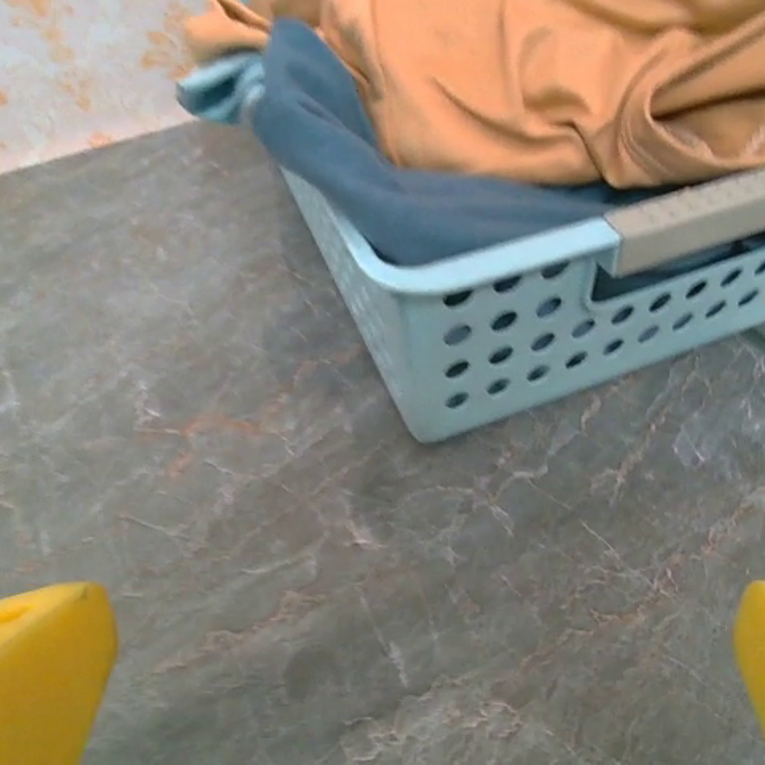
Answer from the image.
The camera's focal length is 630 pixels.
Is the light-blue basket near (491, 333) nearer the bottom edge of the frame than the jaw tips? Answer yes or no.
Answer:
No.
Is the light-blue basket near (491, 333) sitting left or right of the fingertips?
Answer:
Right.
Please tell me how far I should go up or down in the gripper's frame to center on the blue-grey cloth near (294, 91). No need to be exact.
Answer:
Up: 7 centimeters.
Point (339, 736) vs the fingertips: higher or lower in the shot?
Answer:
Lower.
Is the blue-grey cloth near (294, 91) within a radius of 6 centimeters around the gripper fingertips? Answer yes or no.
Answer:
No.
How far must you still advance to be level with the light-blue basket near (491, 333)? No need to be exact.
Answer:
Roughly 10 centimeters.
